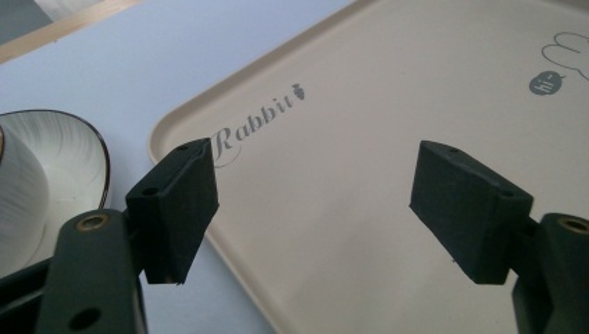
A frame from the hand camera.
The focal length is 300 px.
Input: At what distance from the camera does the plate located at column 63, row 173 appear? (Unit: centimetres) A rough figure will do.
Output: Approximately 22cm
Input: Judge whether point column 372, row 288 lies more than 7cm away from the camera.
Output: Yes
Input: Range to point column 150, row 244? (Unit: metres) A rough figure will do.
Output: Approximately 0.08m
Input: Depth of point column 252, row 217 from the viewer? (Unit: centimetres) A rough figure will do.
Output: Approximately 19cm
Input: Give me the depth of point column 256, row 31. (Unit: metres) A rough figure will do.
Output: Approximately 0.31m
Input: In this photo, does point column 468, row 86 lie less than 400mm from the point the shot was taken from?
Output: Yes
